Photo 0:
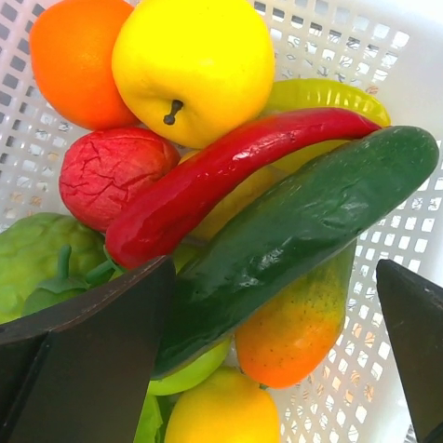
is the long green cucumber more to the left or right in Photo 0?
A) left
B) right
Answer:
B) right
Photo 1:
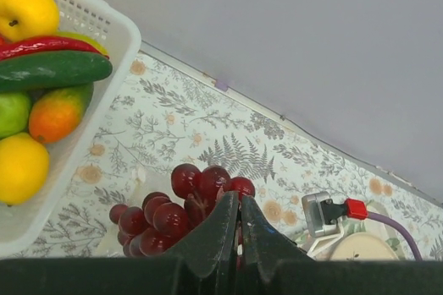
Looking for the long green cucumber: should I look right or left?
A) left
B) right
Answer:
A) left
